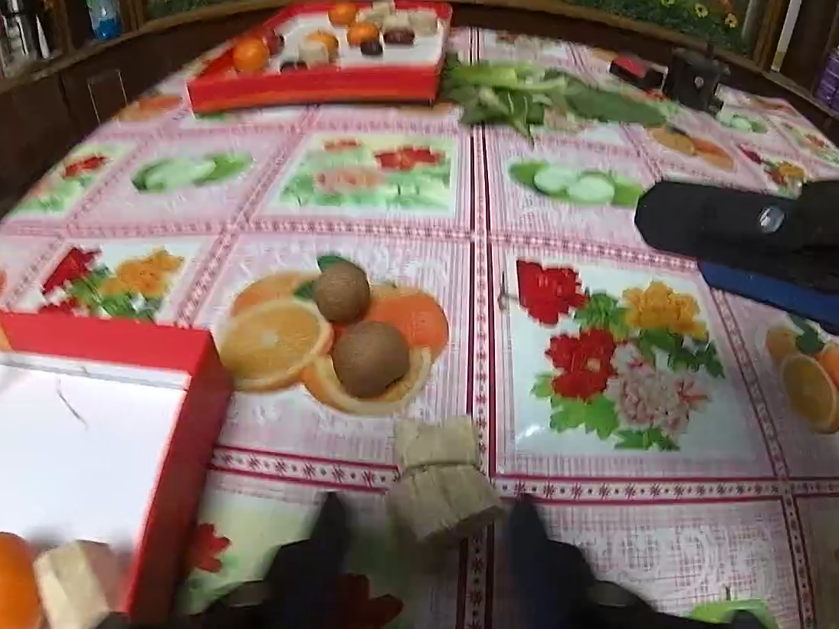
> Width of the small brown fruit at (372, 352) greater than 1.3 centimetres? Return a boolean.
True
> Which of the red-walled white-floored cardboard tray at (87, 432) or the red tray at (406, 76) is the shorter distance from the camera?
The red-walled white-floored cardboard tray.
> Where along the depth axis is the small brown fruit at (372, 352), counting from the camera?
Approximately 14.9 centimetres.
